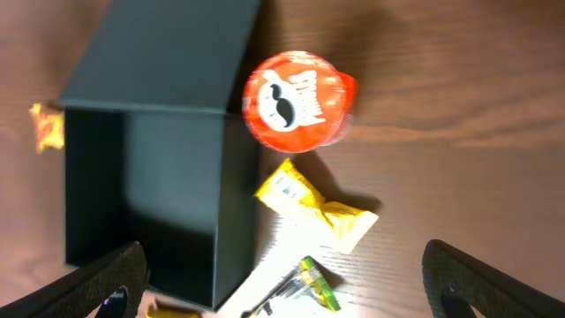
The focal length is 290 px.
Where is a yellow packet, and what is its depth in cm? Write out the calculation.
Position in the image: (287, 193)
Endpoints: (269, 177), (362, 236)
Span in pixels = √((362 - 269)² + (236 - 177)²) = 110 px
Physical span ≈ 10.7 cm
Depth = focal length · physical span / span in pixels = 290 · 10.7 / 110 = 28.2 cm
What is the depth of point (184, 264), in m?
0.333
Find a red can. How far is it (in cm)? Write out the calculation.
Position in the image: (298, 94)
Endpoints: (285, 151), (309, 53)
Span in pixels = √((309 - 285)² + (151 - 53)²) = 101 px
Physical span ≈ 6.9 cm
Depth = focal length · physical span / span in pixels = 290 · 6.9 / 101 = 19.8 cm
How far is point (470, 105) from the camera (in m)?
0.248
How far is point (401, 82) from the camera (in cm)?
26.5
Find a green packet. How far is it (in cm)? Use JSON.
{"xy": [305, 287], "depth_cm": 29.3}
